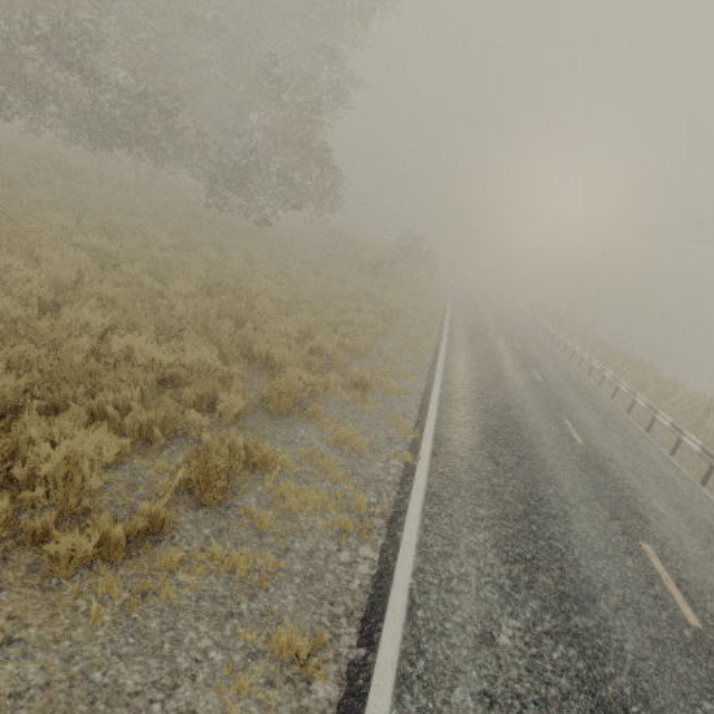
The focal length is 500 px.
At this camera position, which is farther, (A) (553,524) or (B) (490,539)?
(A) (553,524)

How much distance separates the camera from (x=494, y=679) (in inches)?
157

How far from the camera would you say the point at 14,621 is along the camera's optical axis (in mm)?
3565

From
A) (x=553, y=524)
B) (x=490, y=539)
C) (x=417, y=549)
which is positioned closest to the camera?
(x=417, y=549)

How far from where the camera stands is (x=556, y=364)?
22168 millimetres

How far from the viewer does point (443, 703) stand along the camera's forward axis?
367cm

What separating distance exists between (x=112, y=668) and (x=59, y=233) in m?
12.0

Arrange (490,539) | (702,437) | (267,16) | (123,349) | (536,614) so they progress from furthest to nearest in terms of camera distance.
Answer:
1. (267,16)
2. (702,437)
3. (123,349)
4. (490,539)
5. (536,614)

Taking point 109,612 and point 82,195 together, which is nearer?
point 109,612

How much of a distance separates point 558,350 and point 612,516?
22.4 m

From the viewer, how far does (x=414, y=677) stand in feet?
12.6

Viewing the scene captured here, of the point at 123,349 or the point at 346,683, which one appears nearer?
the point at 346,683

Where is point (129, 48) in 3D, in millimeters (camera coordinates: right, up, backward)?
(-8137, 11206, -19081)

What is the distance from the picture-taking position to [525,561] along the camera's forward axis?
577 centimetres

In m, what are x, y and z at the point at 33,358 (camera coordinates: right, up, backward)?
(-3.58, -0.02, -5.99)

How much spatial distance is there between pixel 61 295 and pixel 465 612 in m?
8.08

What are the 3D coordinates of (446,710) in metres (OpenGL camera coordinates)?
(0.69, -2.63, -3.63)

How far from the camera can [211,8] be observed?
22.0 metres

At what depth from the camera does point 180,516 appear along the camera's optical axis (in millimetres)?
5019

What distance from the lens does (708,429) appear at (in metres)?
15.7

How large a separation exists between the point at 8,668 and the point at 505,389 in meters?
12.3

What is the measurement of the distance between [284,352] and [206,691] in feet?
20.6

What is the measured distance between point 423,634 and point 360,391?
18.4 ft
